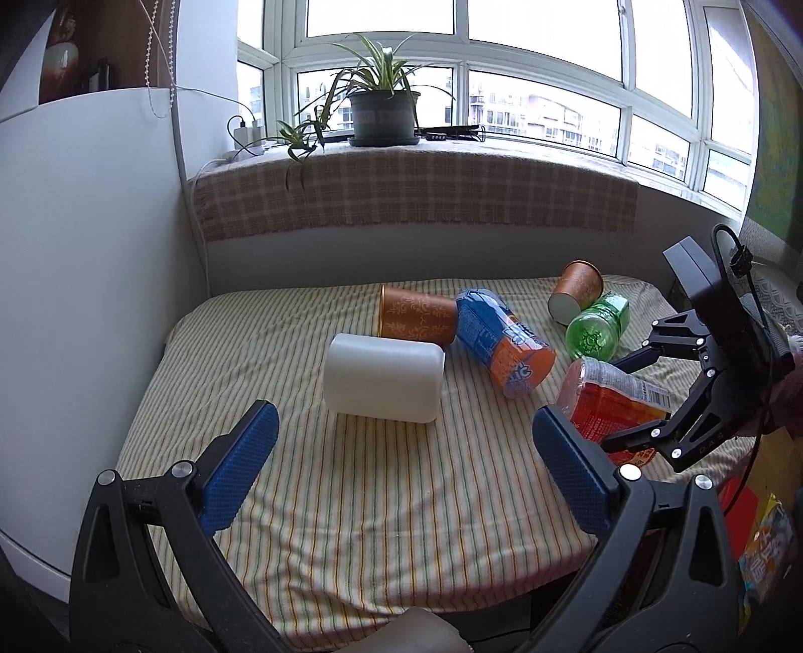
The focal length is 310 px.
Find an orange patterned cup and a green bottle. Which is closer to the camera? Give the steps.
Orange patterned cup: pixel (416, 321), depth ≈ 32.4 cm
Green bottle: pixel (597, 328), depth ≈ 29.3 cm
Depths: 29.3 < 32.4
Answer: green bottle
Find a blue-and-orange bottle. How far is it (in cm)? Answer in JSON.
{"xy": [504, 346], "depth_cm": 28.0}
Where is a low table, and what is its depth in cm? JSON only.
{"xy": [381, 527], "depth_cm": 19.2}
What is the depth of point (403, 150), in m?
0.46
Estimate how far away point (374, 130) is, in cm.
51.7
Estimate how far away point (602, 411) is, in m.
0.19
